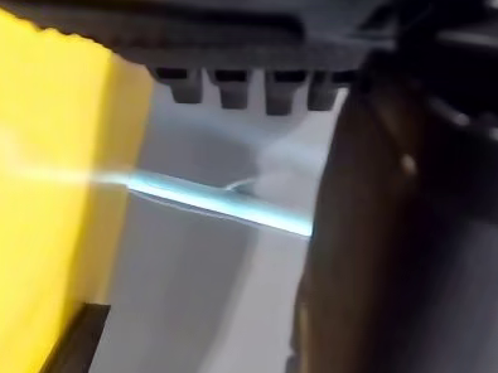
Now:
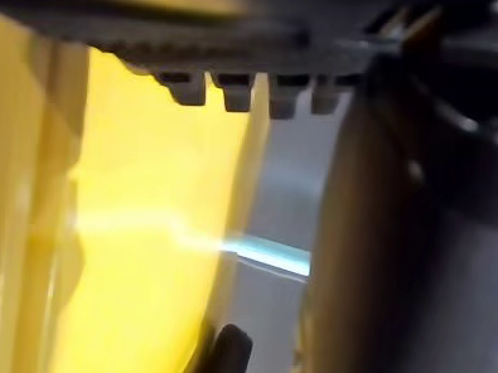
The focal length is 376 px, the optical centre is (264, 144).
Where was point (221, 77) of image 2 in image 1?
on the gripper
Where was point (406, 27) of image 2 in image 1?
on the gripper
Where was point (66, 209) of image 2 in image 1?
out of view
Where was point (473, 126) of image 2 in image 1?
on the gripper
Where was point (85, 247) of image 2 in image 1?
out of view
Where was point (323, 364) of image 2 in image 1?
on the gripper
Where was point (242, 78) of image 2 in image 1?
on the gripper
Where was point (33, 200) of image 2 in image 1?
out of view
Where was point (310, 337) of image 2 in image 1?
on the gripper
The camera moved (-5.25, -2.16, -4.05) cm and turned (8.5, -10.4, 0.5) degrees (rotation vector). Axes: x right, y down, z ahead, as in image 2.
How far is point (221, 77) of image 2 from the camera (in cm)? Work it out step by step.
Same point in image 1: it moves with the camera, so can't triangulate
Estimated depth: about 10.8 cm
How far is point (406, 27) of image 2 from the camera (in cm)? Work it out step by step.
Same point in image 1: it moves with the camera, so can't triangulate
Estimated depth: about 5.8 cm
